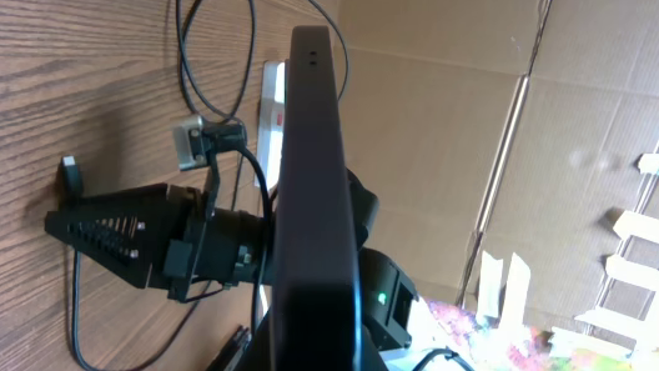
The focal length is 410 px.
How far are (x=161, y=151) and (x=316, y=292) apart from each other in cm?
39.6

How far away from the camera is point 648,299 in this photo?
96.5 centimetres

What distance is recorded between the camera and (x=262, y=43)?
59.0cm

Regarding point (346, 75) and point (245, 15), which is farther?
point (346, 75)

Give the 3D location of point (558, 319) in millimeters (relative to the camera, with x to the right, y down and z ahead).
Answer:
(572, 333, 1031)

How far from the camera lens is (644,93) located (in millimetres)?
849

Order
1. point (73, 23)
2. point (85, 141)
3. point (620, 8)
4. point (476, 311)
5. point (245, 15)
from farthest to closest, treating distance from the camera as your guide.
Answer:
point (476, 311) > point (620, 8) > point (245, 15) > point (85, 141) > point (73, 23)

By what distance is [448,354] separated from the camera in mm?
377

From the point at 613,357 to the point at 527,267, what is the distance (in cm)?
31.2

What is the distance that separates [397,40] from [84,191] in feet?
2.599

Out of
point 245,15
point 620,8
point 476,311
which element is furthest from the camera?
point 476,311

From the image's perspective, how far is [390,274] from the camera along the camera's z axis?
0.359 m

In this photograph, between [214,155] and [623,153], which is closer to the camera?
[214,155]

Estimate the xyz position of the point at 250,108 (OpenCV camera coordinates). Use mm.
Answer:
(-119, -116, 602)

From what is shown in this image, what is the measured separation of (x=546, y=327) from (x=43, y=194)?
1.127 metres

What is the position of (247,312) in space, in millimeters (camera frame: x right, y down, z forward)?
(-161, 250, 798)

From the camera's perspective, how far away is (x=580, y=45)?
852 mm

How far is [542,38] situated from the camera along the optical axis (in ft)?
2.843

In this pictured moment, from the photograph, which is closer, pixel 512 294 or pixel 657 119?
pixel 657 119

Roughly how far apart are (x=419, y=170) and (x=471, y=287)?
33.9cm

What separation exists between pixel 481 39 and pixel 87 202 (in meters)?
0.861

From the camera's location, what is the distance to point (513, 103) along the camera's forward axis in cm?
91.5

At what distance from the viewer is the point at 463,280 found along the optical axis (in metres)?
1.065
